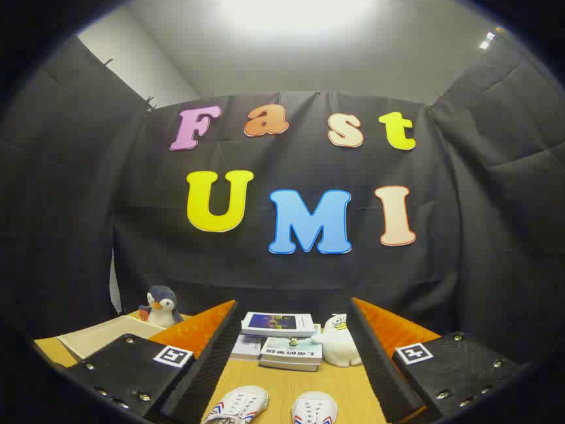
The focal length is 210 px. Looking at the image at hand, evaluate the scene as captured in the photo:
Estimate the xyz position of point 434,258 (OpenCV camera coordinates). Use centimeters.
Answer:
(68.4, 23.5, 77.0)

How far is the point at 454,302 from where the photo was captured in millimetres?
660

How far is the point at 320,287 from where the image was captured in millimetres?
859

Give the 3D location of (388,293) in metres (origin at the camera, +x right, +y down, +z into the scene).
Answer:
(0.456, 0.405, 0.786)

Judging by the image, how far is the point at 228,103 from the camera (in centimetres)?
110.3

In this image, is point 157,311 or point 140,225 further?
point 140,225

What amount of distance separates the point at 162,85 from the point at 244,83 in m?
0.889

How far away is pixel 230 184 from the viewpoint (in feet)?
3.252

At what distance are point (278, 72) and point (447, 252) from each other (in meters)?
2.245

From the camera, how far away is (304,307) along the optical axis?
84.7cm

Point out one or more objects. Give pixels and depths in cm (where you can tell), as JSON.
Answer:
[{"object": "white plush toy", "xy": [341, 342], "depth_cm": 44.9}, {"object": "penguin plush", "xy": [161, 306], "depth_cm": 53.5}, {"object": "pale flat box", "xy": [98, 336]}]

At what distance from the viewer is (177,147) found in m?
1.065

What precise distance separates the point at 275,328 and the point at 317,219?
0.540 metres

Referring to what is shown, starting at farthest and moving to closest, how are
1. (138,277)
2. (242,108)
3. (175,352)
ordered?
(242,108) → (138,277) → (175,352)

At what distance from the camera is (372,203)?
0.893 metres

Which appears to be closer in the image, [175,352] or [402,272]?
[175,352]

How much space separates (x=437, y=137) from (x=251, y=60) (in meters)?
1.877

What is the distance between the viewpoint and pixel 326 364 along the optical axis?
1.457 ft
